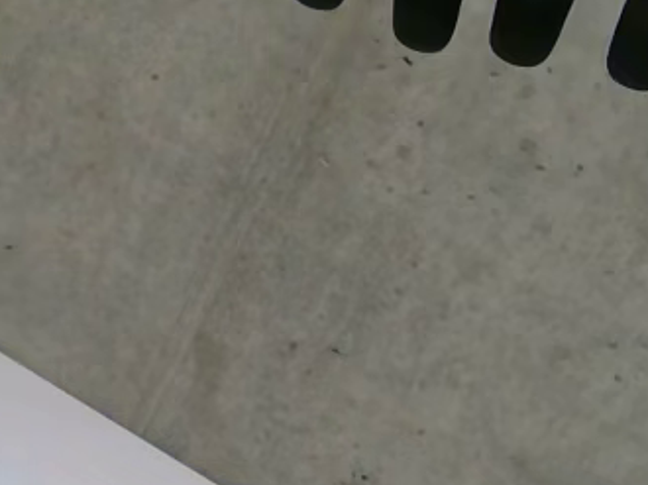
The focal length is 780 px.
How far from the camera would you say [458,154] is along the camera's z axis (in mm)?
681

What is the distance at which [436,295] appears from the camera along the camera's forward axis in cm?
68.1

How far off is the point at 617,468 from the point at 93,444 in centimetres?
45.1

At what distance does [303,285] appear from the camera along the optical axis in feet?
2.322

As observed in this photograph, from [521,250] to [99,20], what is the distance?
1.494 feet

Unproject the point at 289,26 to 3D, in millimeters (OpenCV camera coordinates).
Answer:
(-32, -195, 716)

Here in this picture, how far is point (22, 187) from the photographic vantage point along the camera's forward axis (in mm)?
774

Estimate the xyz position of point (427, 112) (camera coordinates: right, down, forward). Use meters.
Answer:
(0.089, -0.112, 0.687)

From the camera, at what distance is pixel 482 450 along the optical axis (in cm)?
66.9

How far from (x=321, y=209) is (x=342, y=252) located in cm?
4.4

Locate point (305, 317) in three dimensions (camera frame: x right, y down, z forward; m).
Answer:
(-0.017, 0.069, 0.706)

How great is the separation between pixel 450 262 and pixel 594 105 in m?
0.174

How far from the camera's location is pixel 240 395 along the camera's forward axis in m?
0.719

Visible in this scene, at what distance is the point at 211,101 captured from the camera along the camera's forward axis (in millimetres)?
731

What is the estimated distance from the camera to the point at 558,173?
662 millimetres

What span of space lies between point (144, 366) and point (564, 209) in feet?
1.351

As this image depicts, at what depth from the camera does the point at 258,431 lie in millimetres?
714

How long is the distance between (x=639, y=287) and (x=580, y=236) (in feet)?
0.207
